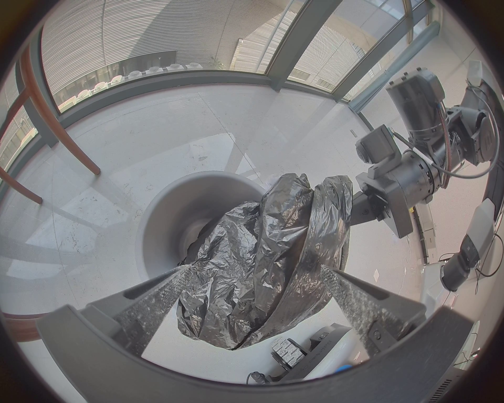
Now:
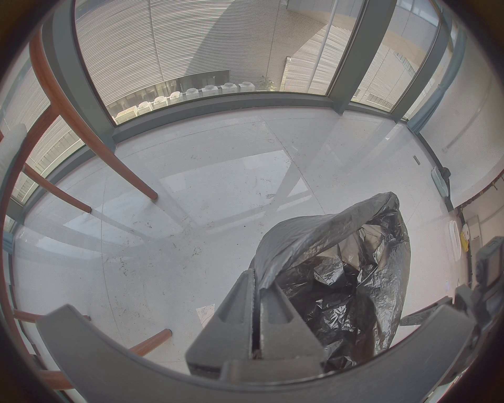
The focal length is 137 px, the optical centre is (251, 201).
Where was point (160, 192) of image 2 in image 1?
[102, 167]
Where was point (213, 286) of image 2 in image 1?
hidden
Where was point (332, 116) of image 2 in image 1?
[270, 93]
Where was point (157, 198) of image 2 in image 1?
[100, 173]
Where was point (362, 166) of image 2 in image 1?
[294, 135]
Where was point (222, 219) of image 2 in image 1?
[160, 183]
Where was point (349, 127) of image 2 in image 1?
[285, 102]
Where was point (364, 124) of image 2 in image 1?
[301, 101]
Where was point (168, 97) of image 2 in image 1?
[109, 83]
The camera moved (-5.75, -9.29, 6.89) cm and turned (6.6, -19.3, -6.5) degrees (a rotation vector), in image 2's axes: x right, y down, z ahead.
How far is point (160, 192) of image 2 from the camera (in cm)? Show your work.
In image 1: (102, 167)
Lens distortion: too large to triangulate
Depth by eye ≈ 43.9 cm
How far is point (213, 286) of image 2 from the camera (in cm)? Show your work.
In image 1: hidden, so can't triangulate
Depth by eye ≈ 33.0 cm
